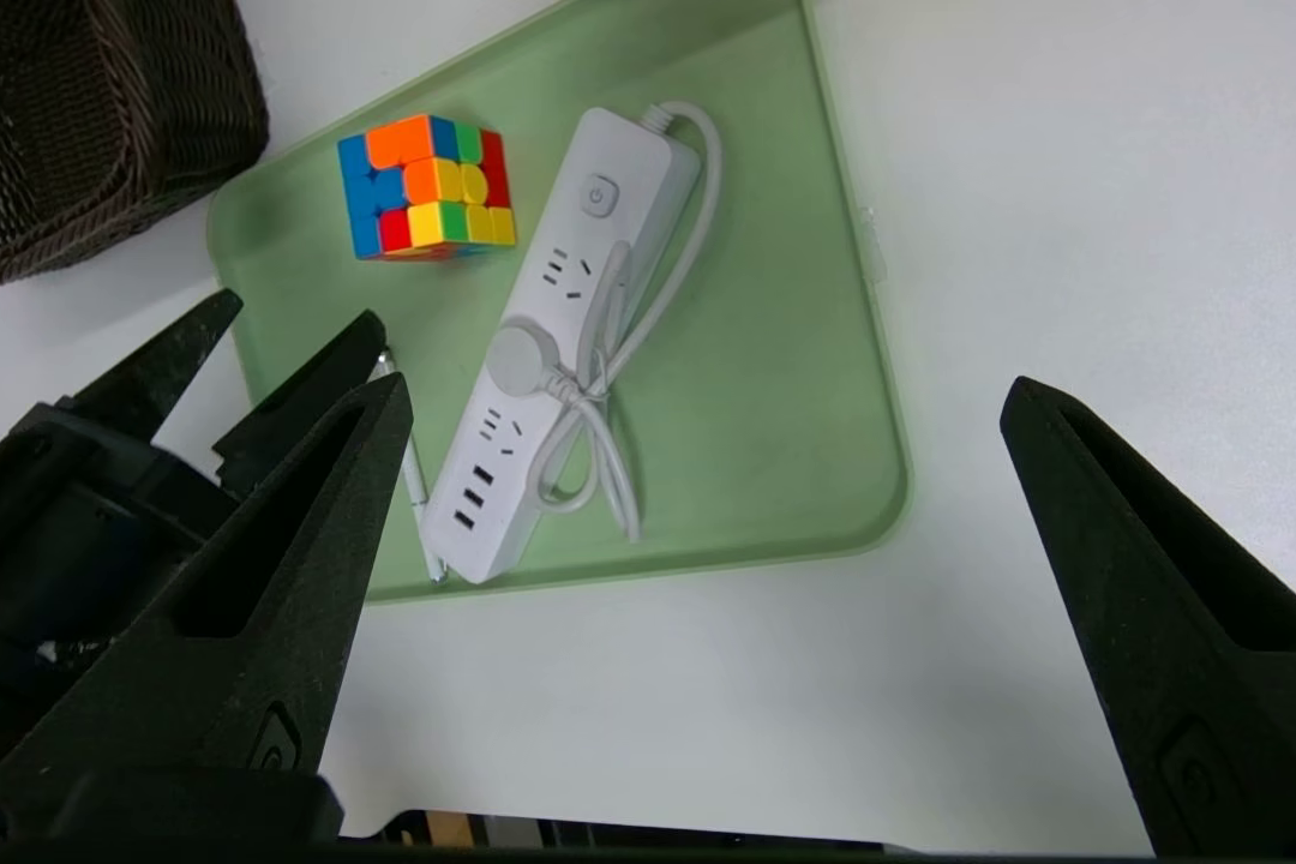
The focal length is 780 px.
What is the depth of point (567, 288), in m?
0.352
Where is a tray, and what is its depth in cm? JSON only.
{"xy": [755, 406], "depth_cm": 35.3}
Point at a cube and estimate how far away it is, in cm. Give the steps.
Position in the image: (424, 166)
Opposite edges: (345, 202), (507, 176)
Size in pixels = sqrt((507 - 345)**2 + (202 - 176)**2) = 164 px
Real size ~ 7.8 cm
Distance from the camera = focal length * real size / size in pixels = 780 * 7.8 / 164 = 37.1 cm
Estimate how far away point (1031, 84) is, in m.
0.289
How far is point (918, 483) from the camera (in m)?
0.328
